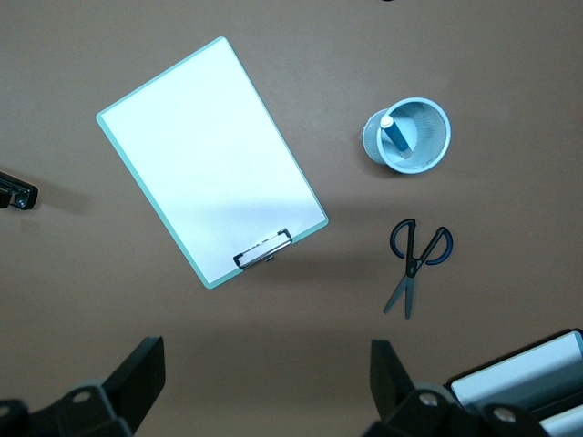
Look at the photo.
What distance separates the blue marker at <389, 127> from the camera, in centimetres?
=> The depth is 40.7 cm.
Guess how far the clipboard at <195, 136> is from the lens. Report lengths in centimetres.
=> That's 51.4 cm.
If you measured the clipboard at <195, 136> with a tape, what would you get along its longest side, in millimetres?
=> About 310 mm, I think.
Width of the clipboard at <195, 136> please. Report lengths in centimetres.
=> 22.0 cm
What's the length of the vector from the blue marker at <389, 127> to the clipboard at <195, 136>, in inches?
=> Somewhere around 10.9 in.
